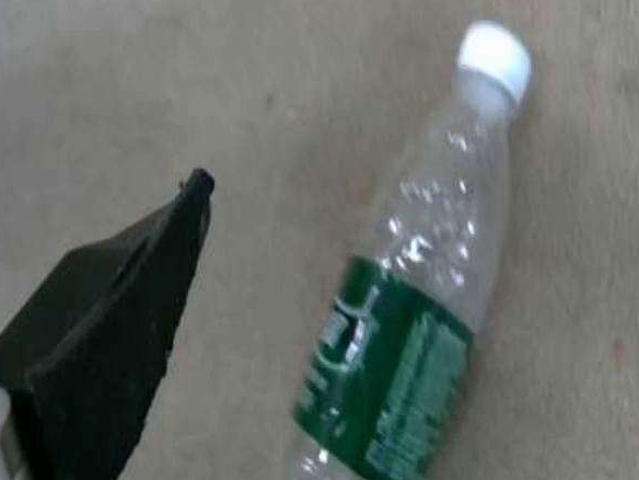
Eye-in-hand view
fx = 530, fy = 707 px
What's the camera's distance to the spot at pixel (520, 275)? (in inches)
8.5 inches.
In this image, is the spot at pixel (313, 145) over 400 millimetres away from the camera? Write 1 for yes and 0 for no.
0
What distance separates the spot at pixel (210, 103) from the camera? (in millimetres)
291 millimetres.
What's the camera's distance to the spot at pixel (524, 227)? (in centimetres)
21.9 centimetres.
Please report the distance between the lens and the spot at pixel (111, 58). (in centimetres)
32.1 centimetres.
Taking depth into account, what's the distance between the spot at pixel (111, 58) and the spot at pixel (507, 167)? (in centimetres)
22.8 centimetres.
